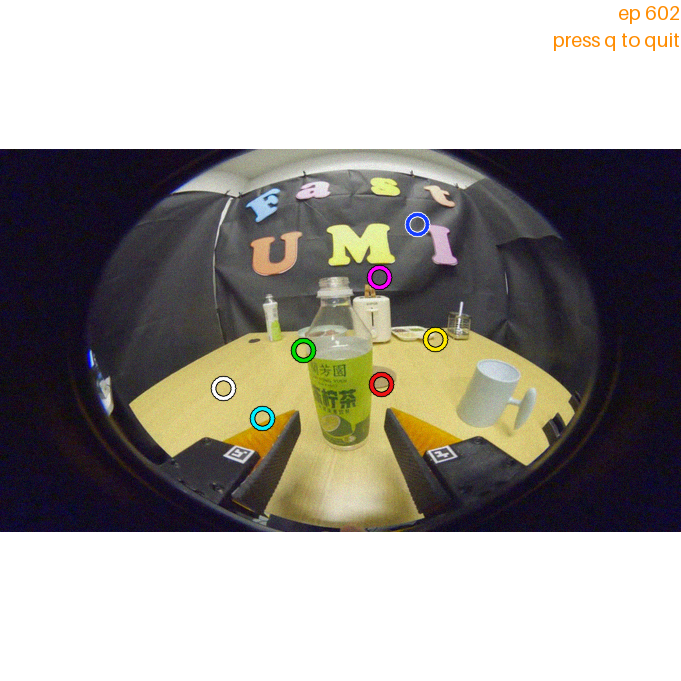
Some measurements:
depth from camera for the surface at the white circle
28.0 cm
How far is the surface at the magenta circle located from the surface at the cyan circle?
77.8 cm
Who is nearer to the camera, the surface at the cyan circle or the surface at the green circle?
the surface at the cyan circle
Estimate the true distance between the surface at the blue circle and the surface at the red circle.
93.2 cm
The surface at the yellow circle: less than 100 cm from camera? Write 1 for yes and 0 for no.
1
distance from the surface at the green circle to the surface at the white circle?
28.3 cm
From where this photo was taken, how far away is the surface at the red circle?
29.6 cm
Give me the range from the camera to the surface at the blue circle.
61.9 cm
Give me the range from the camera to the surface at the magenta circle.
74.3 cm
